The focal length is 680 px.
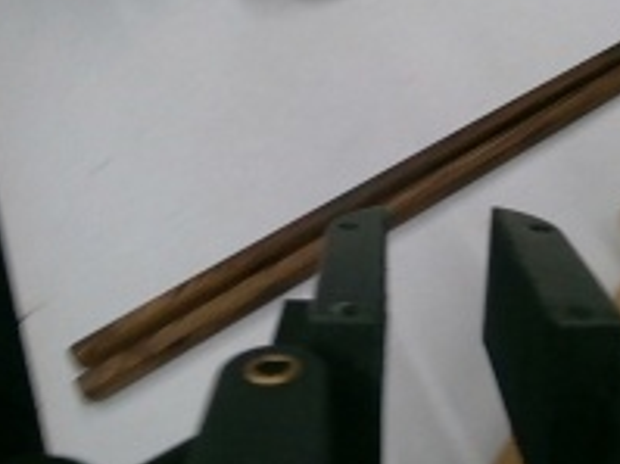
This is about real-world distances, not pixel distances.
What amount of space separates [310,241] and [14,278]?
79 millimetres

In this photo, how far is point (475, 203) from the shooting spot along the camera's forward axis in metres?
0.159

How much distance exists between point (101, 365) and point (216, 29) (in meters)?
0.111

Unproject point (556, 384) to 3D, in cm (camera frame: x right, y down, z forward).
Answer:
(2.6, 1.6, 6.9)

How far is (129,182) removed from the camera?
19.1 centimetres

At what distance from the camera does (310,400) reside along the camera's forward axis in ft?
0.219

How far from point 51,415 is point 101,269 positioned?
37mm

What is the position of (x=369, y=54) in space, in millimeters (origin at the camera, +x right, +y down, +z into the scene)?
(17, -51, 192)

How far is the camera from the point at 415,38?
190mm

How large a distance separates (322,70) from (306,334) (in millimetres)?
131

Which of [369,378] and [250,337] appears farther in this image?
[250,337]

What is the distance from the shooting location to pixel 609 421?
6.7 cm

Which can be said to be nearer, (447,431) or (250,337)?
(447,431)

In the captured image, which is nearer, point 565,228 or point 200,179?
point 565,228

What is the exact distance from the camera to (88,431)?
0.156 m

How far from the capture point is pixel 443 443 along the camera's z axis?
0.438ft

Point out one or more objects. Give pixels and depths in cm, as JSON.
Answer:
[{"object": "chopsticks", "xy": [459, 169], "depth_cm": 16.0}]

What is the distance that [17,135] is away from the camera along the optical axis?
0.211 meters
